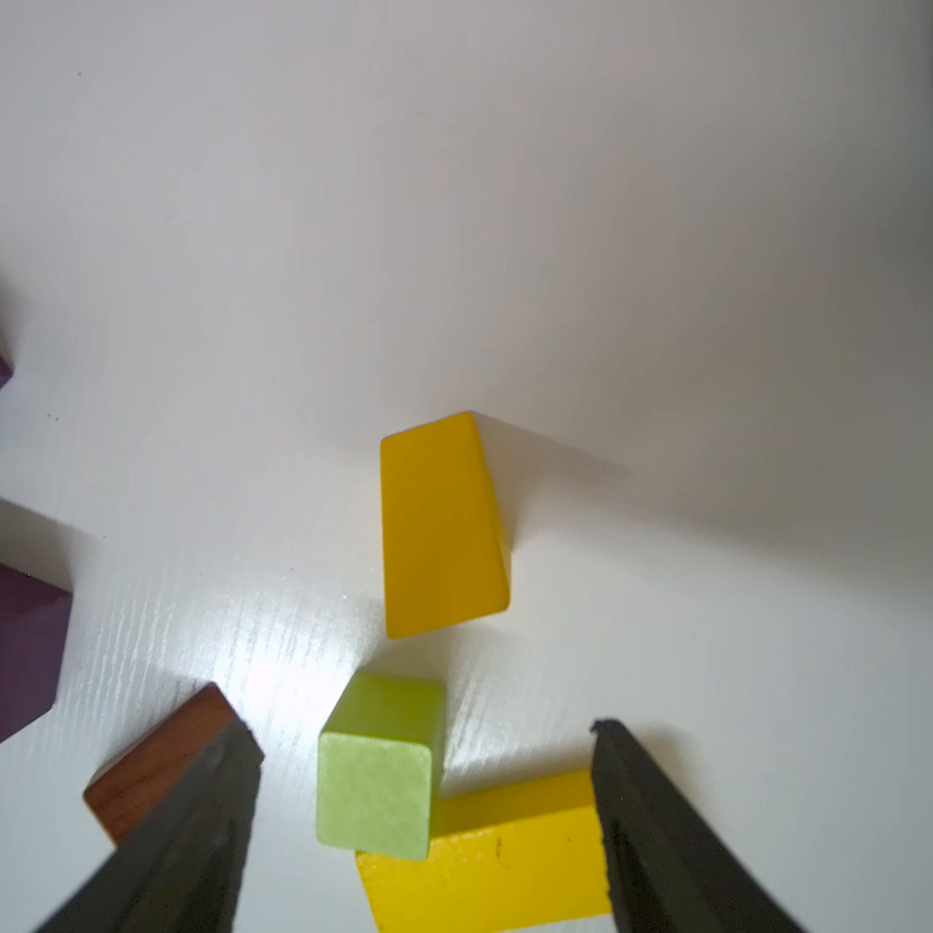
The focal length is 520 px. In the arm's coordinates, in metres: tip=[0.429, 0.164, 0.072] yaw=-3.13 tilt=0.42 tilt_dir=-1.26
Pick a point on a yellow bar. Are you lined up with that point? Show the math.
Yellow bar: at (447, 552)
Going straight down, the gripper lands at: (446, 623)
Gap right in the image ≈ 0.002 m
Gap up in the image ≈ 0.028 m
Image right, in the arm's axes = (cos(yaw), sin(yaw)) = (cos(-3.13), sin(-3.13)) = (-1.000, -0.012)
Image up, in the arm's axes = (-sin(yaw), cos(yaw)) = (0.012, -1.000)
Move = gap right * image right + gap up * image up = 0.002 * (-1.000, -0.012) + 0.028 * (0.012, -1.000) = (-0.002, -0.028) m
Target = tip + move = (0.429, 0.164) + (-0.002, -0.028) = (0.427, 0.136) m
Distance to move = sqrt((-0.002)^2 + (-0.028)^2) = 0.028 m
Lined up (within 0.02 m)? 0.028 >= 0.02, so no
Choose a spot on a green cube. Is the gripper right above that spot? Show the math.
Green cube: at (385, 727)
Going straight down, the gripper lands at: (446, 623)
Gap right in the image ≈ -0.013 m
Gap up in the image ≈ -0.017 m
Image right, in the arm's axes = (cos(yaw), sin(yaw)) = (cos(-3.13), sin(-3.13)) = (-1.000, -0.012)
Image up, in the arm's axes = (-sin(yaw), cos(yaw)) = (0.012, -1.000)
Move = gap right * image right + gap up * image up = -0.013 * (-1.000, -0.012) + (-0.017) * (0.012, -1.000) = (0.013, 0.017) m
Target = tip + move = (0.429, 0.164) + (0.013, 0.017) = (0.442, 0.181) m
Distance to move = sqrt(0.013^2 + 0.017^2) = 0.021 m
Lined up (within 0.02 m)? 0.021 >= 0.02, so no
